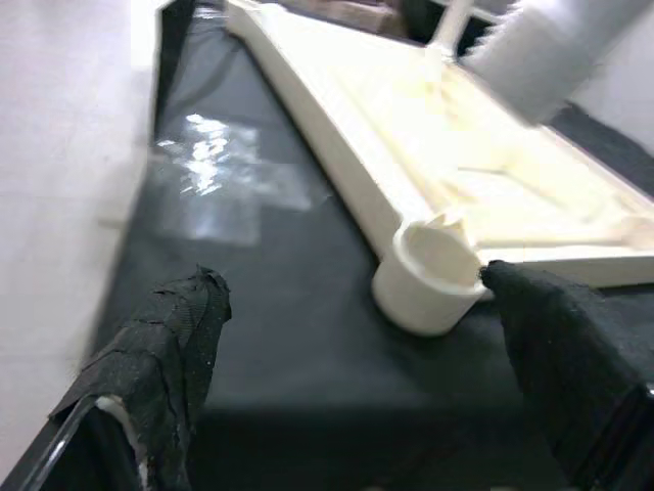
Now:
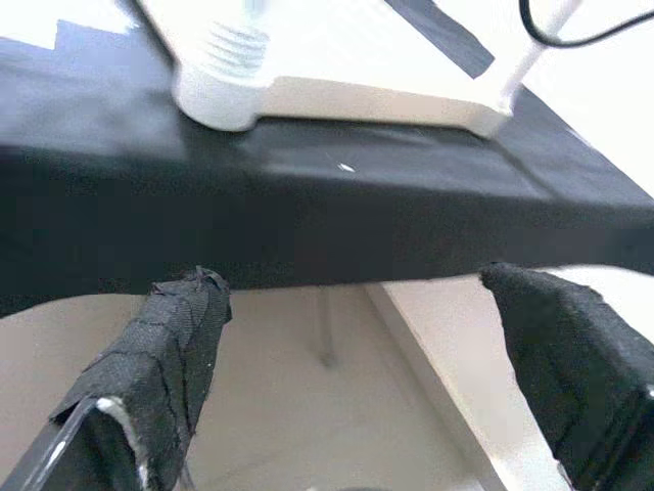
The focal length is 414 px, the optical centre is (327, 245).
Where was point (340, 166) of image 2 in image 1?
hidden
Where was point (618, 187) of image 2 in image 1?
out of view
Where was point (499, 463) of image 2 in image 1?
out of view
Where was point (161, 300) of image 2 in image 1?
on the gripper
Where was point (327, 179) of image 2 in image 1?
hidden
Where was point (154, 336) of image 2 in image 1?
on the gripper
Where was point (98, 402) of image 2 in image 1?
on the gripper
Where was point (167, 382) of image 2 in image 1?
on the gripper
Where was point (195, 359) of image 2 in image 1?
on the gripper
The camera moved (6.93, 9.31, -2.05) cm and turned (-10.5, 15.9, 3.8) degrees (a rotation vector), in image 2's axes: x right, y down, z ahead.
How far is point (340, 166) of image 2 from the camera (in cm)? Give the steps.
Match in image 1: hidden, so can't triangulate
Estimated depth ~ 29.4 cm
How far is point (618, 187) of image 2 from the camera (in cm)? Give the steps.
Match in image 1: out of view, so can't triangulate
Estimated depth ~ 57.5 cm
